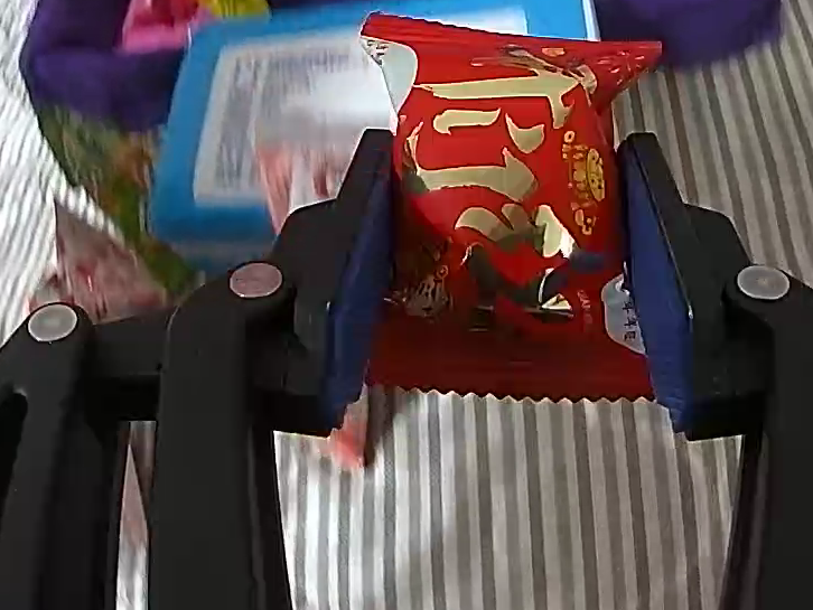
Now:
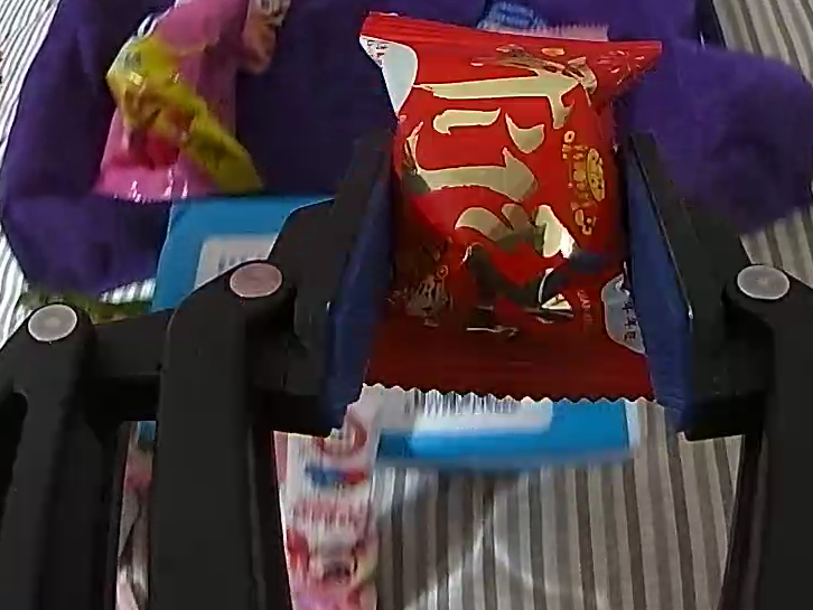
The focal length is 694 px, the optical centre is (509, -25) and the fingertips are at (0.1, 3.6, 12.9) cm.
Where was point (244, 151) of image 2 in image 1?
out of view
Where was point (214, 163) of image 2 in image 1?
[232, 7]
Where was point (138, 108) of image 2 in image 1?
out of view
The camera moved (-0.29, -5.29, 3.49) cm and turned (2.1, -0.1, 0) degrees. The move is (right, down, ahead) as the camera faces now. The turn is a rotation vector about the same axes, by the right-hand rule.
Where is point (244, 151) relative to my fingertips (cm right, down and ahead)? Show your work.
Same point in image 1: out of view, so can't triangulate
Depth ~ 26.9 cm
Right of the camera ~ -11.1 cm
Down from the camera ~ 7.4 cm
From the fingertips = (right, down, depth) - fingertips = (-11.1, 7.4, 26.9) - (0.1, 3.6, 12.9) = (-11.2, 3.8, 14.0) cm
Between the fingers? no
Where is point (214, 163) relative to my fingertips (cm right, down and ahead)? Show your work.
Same point in image 1: (232, 7)
Lens distortion: too large to triangulate
Depth ~ 27.0 cm
Right of the camera ~ -12.7 cm
Down from the camera ~ 8.1 cm
From the fingertips = (right, down, depth) - fingertips = (-12.7, 8.1, 27.0) - (0.1, 3.6, 12.9) = (-12.8, 4.5, 14.1) cm
Between the fingers? no
